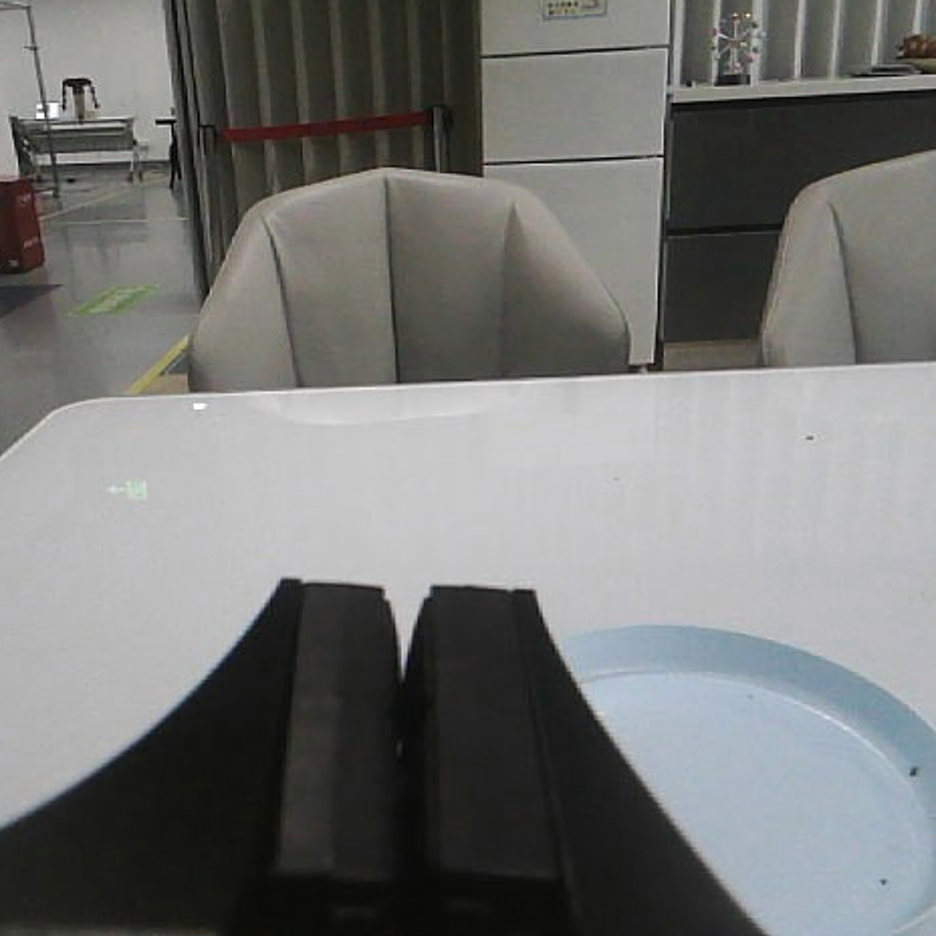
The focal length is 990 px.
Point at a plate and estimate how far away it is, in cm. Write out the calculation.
Location: (771, 779)
Opposite edges: (683, 628), (920, 918)
Size in pixels = sqrt((920 - 683)^2 + (918 - 628)^2) = 375 px
True size: about 15.6 cm
Depth = focal length * true size / size in pixels = 990 * 15.6 / 375 = 41.2 cm
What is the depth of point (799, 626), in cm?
49.5
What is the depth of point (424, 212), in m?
1.189
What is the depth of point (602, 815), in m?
0.077
